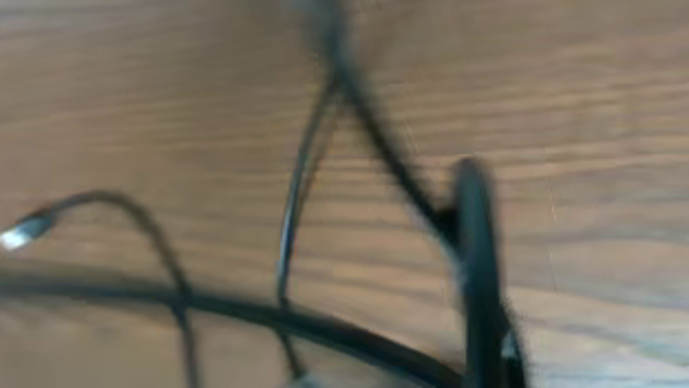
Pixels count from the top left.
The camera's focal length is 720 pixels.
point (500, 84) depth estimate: 295 millimetres
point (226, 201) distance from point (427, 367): 147 millimetres
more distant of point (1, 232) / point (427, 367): Point (1, 232)
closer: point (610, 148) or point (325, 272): Point (610, 148)
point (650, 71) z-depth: 255 millimetres
